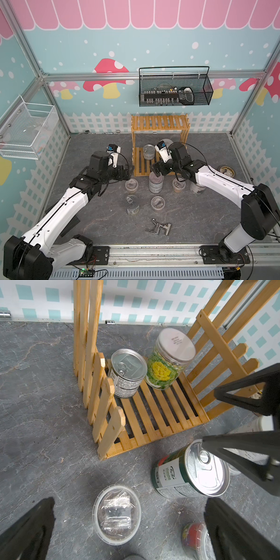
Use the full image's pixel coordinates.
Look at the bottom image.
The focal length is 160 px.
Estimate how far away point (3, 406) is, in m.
0.29
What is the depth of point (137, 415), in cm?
35.5
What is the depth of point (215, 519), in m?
0.09
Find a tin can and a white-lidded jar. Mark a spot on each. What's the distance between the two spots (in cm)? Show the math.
Tin can: pixel (126, 375), depth ≈ 30.2 cm
White-lidded jar: pixel (171, 358), depth ≈ 30.9 cm
Offset across the image ≈ 9.3 cm
Depth offset = 30.9 - 30.2 = 0.7 cm
Total distance = √(offset across the image² + depth offset²) = √(9.3² + 0.7²) = 9.3 cm
